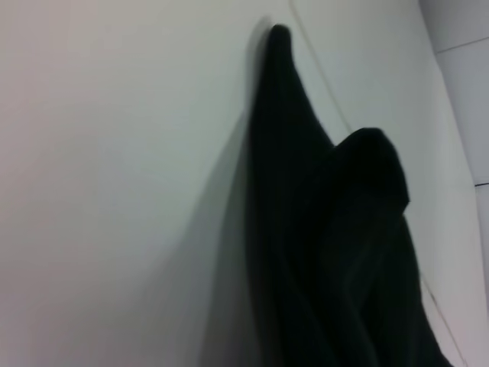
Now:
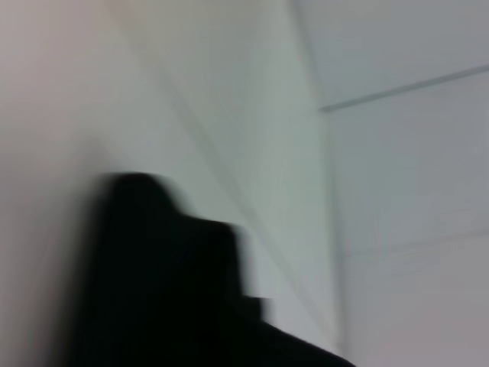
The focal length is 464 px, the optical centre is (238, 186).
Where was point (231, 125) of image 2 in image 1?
[423, 225]
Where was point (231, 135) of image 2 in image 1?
[423, 234]
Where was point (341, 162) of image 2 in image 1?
out of view
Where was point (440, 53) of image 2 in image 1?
out of view
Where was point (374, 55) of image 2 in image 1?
out of view
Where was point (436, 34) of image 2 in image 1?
out of view
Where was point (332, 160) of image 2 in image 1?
out of view
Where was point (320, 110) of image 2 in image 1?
[478, 187]
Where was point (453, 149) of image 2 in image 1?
out of view
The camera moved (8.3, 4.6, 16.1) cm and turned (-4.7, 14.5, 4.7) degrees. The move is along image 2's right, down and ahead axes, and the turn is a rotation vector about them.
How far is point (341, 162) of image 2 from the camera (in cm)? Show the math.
Match in image 1: out of view, so can't triangulate
Depth ≈ 103.3 cm
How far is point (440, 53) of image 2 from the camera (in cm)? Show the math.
Match in image 1: out of view, so can't triangulate
Depth ≈ 101.1 cm
